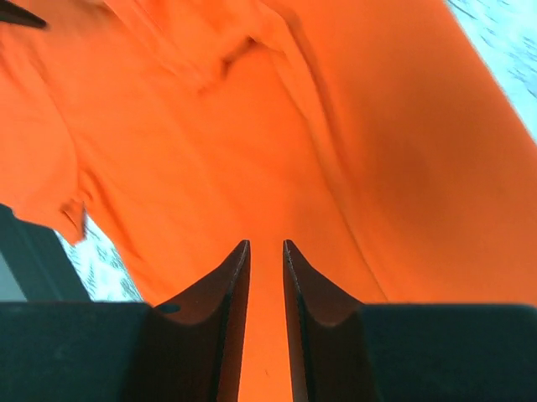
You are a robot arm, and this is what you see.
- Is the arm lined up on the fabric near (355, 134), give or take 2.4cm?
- No.
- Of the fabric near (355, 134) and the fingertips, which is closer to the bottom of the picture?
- The fingertips.
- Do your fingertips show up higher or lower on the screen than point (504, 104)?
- Lower.
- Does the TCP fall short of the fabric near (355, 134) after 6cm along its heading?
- Yes.
